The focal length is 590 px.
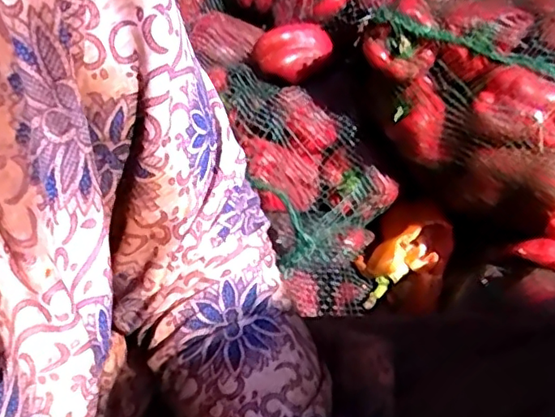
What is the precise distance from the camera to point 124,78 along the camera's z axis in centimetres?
21.0

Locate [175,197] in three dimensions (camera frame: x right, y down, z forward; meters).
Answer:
(-0.041, -0.004, 0.238)

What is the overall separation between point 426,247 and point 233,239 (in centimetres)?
48.7

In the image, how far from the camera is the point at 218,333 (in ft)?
0.87

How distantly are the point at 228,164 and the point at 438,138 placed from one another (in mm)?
388

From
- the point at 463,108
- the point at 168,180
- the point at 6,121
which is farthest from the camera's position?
the point at 463,108

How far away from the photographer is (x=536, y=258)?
22.08 inches

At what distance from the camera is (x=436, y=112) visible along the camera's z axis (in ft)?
2.05

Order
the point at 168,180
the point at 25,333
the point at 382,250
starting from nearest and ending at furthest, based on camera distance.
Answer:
the point at 25,333 < the point at 168,180 < the point at 382,250

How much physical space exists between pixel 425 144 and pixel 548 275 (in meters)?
0.18

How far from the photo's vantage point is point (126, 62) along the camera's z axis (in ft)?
0.68

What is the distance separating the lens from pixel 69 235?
0.20 metres

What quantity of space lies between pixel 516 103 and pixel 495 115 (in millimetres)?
22

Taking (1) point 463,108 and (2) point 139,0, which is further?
(1) point 463,108

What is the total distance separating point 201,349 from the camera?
10.29 inches

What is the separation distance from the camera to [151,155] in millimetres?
219

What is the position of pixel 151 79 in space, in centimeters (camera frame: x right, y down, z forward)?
(-4.4, -4.5, 20.5)

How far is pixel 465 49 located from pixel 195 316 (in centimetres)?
46.6

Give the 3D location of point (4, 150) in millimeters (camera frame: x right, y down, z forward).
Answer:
(-75, -16, 159)

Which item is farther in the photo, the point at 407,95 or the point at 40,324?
the point at 407,95

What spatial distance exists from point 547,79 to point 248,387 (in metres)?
0.47

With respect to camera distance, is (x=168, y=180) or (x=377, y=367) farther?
(x=377, y=367)

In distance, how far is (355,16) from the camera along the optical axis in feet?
2.41
